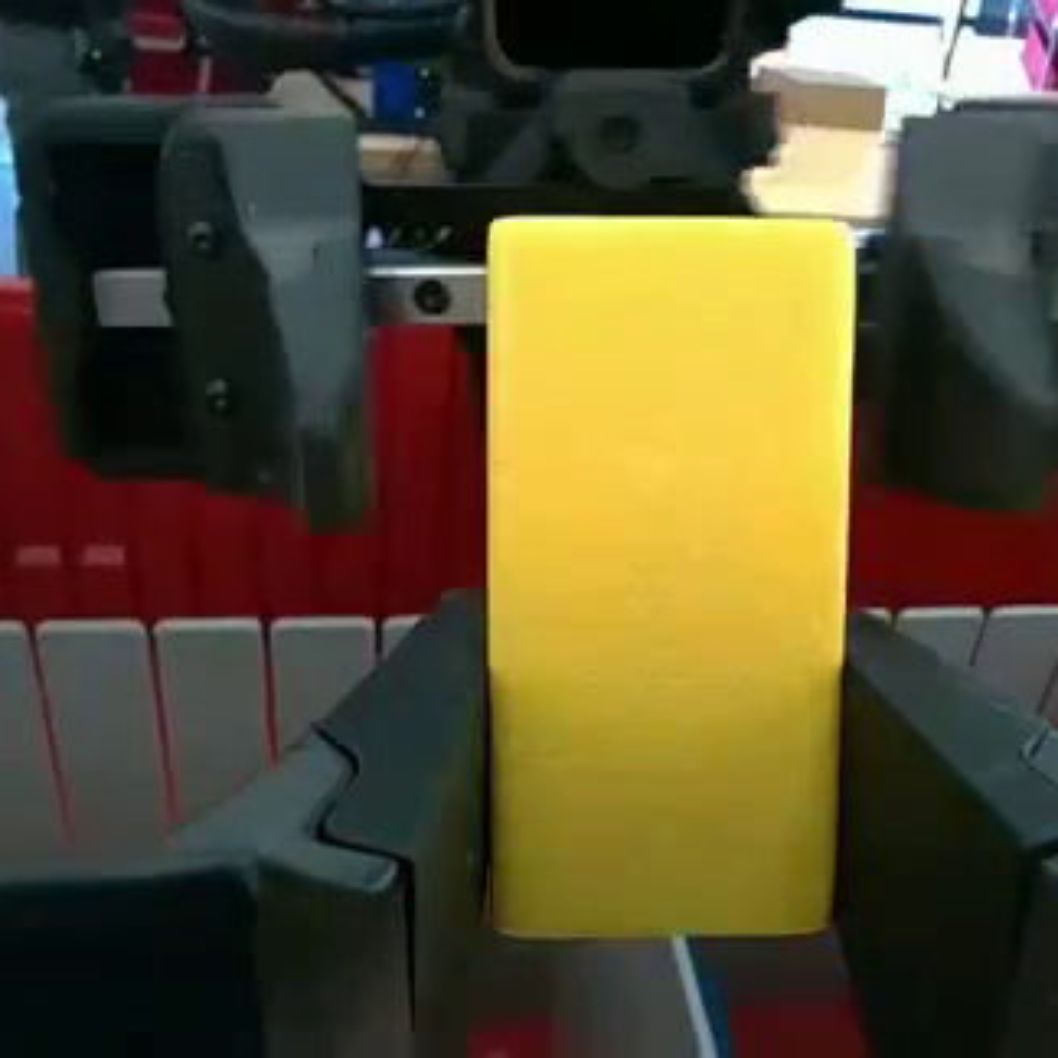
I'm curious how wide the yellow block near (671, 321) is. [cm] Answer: ~2.9 cm
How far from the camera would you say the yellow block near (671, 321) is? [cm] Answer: ~8.6 cm
